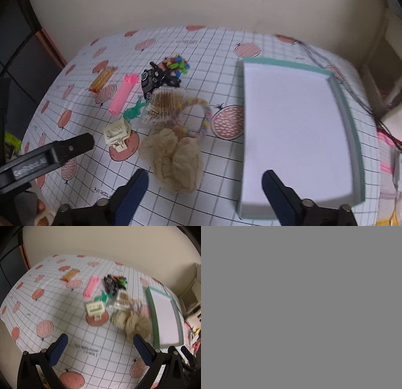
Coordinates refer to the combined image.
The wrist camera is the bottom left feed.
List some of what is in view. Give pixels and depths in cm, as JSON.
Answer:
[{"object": "snack pack", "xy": [70, 275], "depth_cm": 32.3}]

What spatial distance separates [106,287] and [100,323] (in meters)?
0.15

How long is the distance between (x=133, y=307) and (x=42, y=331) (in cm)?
30.5

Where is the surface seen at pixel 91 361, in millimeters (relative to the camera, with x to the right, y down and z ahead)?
(-23, 128, 171)

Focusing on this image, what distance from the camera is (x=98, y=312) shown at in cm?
21.8

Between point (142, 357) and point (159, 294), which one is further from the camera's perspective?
point (159, 294)

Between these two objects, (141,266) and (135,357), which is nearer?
(135,357)

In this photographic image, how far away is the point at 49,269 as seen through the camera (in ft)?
1.17

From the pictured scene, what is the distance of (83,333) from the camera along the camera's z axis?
0.21 metres

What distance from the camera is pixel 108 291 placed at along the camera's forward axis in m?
0.28

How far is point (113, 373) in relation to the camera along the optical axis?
6.15 inches

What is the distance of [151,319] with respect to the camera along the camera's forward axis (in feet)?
0.83

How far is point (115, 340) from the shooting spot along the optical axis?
0.673 feet

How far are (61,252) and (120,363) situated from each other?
2.971 ft

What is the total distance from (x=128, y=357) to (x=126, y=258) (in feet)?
1.86

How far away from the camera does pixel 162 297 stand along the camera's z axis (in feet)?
1.05

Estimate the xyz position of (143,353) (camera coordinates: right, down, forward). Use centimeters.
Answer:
(5.1, 5.0, 7.2)
